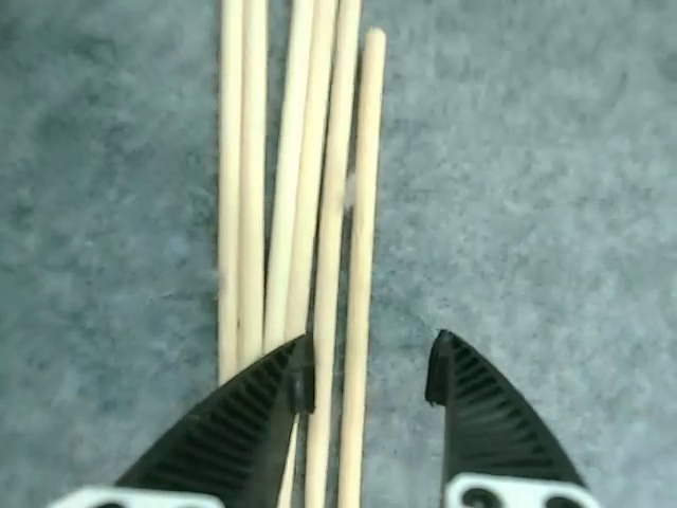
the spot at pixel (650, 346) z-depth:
139 mm
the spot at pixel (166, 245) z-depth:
121 mm
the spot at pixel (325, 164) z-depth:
127 mm
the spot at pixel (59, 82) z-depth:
119 mm
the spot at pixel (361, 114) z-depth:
126 mm
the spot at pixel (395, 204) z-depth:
129 mm
